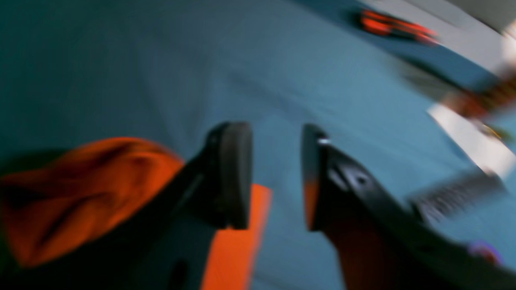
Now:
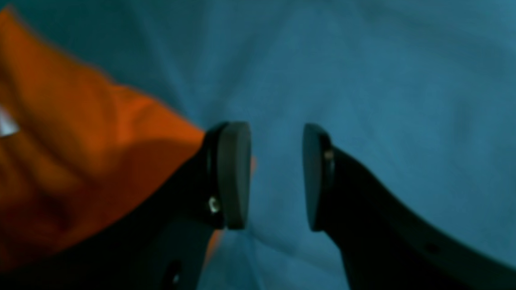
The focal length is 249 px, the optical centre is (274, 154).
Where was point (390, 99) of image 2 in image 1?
hidden
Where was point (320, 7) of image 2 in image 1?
[284, 115]
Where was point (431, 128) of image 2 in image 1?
hidden
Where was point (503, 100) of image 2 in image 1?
[385, 182]
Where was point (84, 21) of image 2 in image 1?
[121, 99]
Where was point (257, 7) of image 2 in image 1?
[246, 110]
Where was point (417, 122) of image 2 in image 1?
hidden
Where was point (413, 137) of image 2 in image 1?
hidden
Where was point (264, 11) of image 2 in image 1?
[250, 113]
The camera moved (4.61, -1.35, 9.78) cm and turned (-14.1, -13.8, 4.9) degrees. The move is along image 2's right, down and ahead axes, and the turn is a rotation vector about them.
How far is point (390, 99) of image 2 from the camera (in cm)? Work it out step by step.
Match in image 1: hidden, so can't triangulate
Depth by eye ≈ 20.3 cm
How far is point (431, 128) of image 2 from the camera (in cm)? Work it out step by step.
Match in image 1: hidden, so can't triangulate
Depth by eye ≈ 20.0 cm
